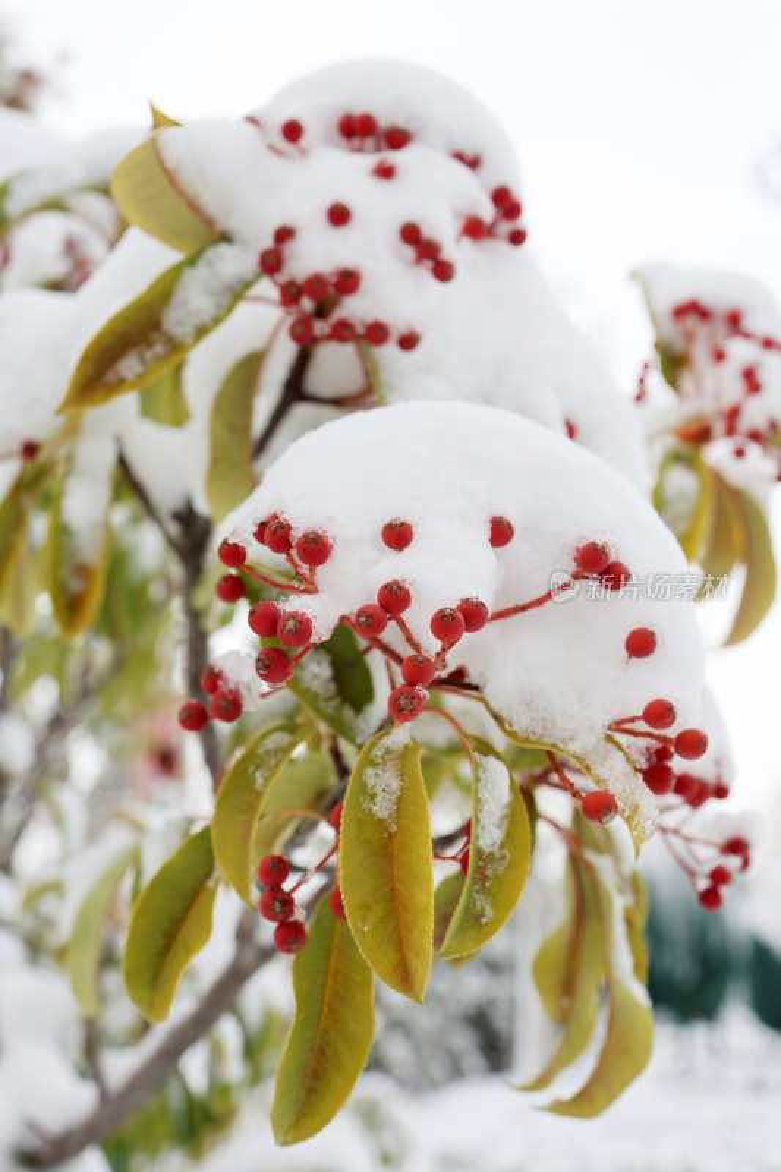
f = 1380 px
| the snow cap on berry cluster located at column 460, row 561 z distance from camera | 39.1 centimetres |
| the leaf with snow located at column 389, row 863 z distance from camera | 38.4 centimetres |
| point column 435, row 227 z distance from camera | 51.1 centimetres |
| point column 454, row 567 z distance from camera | 38.8 centimetres |
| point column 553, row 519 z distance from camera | 42.0 centimetres |
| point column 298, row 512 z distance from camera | 39.9 centimetres |
